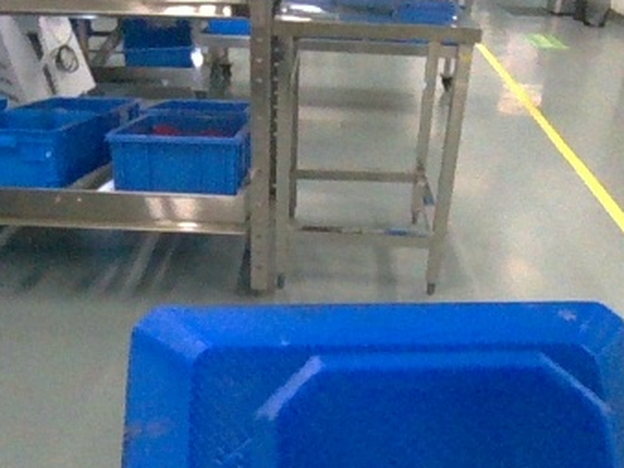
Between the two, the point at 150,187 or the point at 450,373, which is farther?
the point at 150,187

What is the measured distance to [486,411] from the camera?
0.204ft

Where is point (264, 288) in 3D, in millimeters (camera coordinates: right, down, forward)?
(-145, 168, 2246)

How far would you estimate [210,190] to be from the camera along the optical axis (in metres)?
2.015

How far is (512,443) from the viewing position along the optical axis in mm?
62

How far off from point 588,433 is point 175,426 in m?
0.035

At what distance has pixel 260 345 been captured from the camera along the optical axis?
0.062 metres

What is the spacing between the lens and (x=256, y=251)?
7.202 feet

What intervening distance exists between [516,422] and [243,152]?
206.2cm

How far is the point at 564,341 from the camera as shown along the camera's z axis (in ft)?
0.215

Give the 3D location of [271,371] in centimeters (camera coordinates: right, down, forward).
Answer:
(-0.3, 1.2, 6.2)

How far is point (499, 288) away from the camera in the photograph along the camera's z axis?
2396 mm

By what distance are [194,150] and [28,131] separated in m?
0.444

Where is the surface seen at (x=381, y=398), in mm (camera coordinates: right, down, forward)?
(6, 14, 62)

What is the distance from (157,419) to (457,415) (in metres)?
0.025

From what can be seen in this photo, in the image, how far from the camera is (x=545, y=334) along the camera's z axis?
0.066m

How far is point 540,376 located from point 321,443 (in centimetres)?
2.0

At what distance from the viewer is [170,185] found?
6.608 feet
